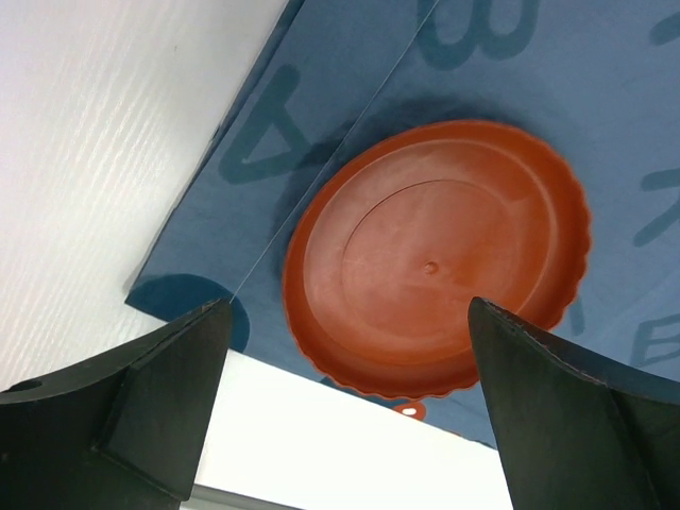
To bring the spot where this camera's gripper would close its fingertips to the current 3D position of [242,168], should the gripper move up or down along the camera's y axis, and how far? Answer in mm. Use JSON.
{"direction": "up", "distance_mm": 61}

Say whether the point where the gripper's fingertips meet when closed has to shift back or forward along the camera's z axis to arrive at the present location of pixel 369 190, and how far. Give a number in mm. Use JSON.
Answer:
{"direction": "forward", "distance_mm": 64}

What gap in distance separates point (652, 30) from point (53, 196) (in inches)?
11.61

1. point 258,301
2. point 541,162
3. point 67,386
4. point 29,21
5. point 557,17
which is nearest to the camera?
point 67,386

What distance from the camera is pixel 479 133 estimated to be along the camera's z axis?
19.9 centimetres

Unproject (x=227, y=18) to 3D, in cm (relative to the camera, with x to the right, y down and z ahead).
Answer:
(-4.9, -9.8, 17.0)

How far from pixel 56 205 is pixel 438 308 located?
8.35 inches

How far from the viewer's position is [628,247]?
0.253 metres

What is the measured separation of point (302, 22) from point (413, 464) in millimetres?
317

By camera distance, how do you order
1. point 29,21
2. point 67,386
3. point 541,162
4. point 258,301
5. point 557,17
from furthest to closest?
point 258,301 → point 541,162 → point 557,17 → point 29,21 → point 67,386

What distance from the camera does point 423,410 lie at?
0.978ft

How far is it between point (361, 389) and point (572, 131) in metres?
0.189

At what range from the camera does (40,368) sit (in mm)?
238

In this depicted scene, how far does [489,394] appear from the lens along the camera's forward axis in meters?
0.128

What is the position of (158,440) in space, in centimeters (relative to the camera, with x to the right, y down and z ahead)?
(-4.3, 4.3, 9.5)

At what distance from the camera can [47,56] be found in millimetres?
168

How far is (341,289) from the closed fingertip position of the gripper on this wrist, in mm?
91

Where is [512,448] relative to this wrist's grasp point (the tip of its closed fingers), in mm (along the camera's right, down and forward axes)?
(43, 32, -40)

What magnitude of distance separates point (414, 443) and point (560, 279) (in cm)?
16.5

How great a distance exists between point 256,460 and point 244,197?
204 millimetres

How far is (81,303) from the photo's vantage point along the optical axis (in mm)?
222

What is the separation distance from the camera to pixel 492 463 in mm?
345

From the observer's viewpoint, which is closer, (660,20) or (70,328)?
(660,20)

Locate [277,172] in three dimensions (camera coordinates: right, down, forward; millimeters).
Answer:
(-33, -40, 202)

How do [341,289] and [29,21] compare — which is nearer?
[29,21]

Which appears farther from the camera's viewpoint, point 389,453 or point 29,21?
point 389,453

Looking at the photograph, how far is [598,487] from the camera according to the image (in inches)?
2.85
